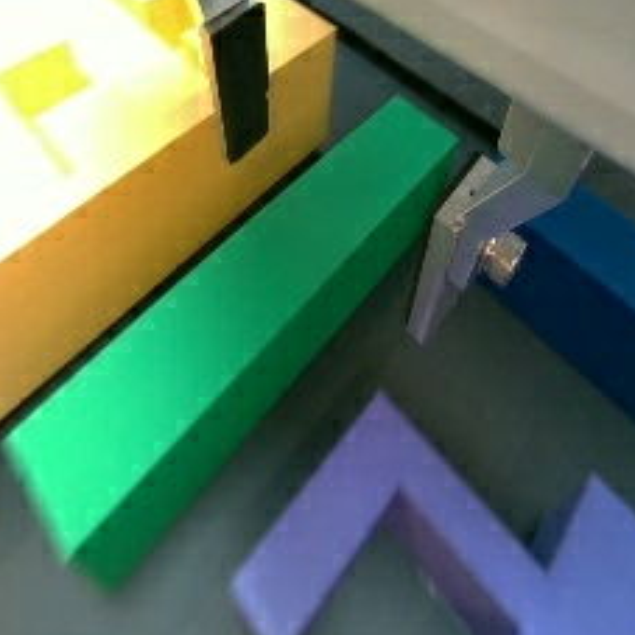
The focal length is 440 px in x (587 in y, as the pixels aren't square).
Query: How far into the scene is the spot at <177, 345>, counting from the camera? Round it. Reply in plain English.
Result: Somewhere near 14 cm.
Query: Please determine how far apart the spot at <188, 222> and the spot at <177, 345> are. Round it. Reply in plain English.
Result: The distance is about 6 cm.
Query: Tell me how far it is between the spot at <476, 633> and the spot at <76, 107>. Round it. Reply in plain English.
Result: The distance is about 21 cm.
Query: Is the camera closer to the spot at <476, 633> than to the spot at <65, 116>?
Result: Yes.
